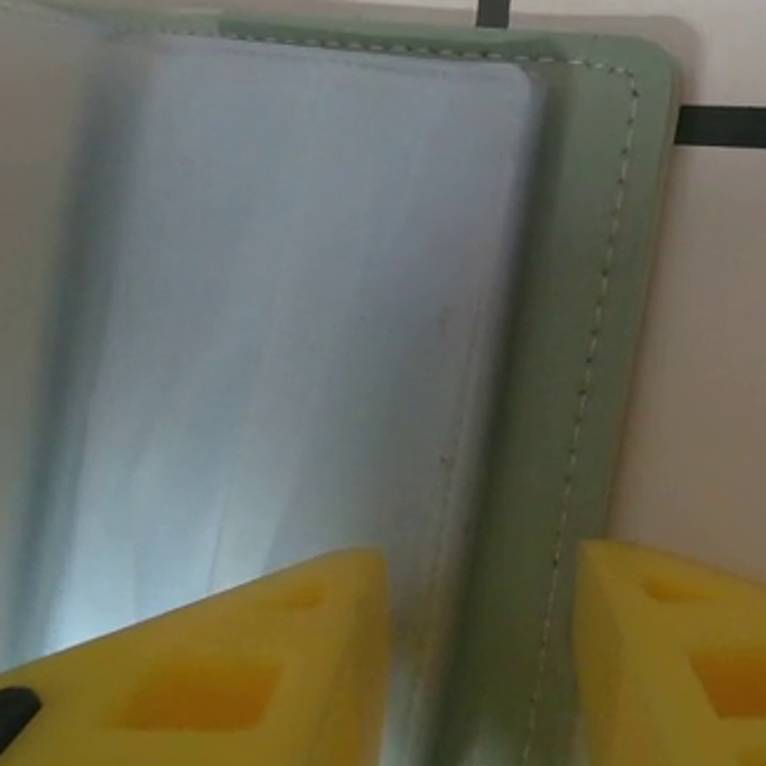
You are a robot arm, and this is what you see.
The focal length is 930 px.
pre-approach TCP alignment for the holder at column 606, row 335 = 0 inches right, 1 inch up.
